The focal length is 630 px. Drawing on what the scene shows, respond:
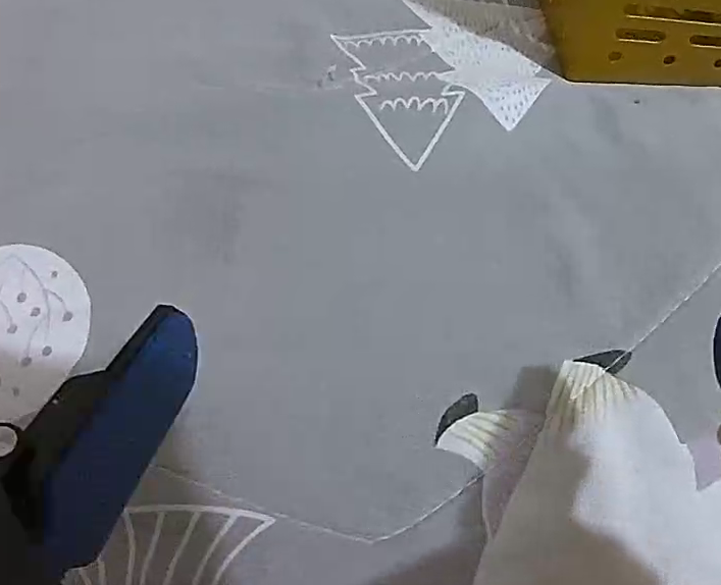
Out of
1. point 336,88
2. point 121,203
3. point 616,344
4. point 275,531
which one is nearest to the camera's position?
point 275,531

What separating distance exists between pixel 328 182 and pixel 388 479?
0.09 metres

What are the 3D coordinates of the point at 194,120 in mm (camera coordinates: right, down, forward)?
(-54, -53, 193)

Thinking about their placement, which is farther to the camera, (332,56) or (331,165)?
(332,56)

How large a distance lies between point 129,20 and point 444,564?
0.700 ft

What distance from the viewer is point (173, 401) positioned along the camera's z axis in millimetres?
111

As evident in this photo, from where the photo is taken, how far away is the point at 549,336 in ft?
0.52

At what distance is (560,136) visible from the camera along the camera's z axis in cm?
19.1

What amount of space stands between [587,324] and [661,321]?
0.071 ft

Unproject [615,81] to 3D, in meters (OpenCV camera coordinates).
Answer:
(0.093, -0.075, 0.207)

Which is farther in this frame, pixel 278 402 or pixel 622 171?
pixel 622 171

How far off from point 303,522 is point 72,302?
83 millimetres

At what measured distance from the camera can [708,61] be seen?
0.20 metres

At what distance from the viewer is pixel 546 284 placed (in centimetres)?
16.5

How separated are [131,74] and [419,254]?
121 millimetres

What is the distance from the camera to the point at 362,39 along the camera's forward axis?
0.21m

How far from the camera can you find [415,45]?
211 millimetres

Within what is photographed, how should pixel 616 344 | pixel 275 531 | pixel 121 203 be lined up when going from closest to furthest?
1. pixel 275 531
2. pixel 616 344
3. pixel 121 203

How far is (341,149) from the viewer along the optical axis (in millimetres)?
187

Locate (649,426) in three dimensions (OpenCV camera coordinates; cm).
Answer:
(6.9, 3.7, 14.4)

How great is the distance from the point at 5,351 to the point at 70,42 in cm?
12.7

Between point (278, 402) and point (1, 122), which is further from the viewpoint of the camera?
point (1, 122)

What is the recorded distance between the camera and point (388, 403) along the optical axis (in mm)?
149
